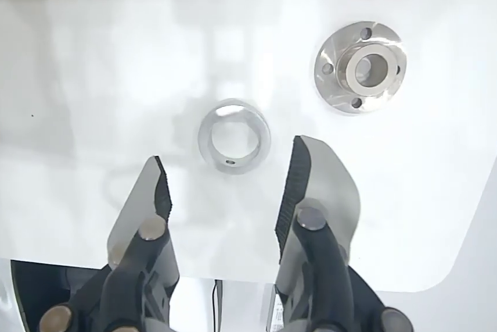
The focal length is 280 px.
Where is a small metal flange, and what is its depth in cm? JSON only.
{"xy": [362, 62], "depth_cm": 17.4}
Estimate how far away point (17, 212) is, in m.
0.24
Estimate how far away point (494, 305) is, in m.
0.95
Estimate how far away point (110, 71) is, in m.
0.20
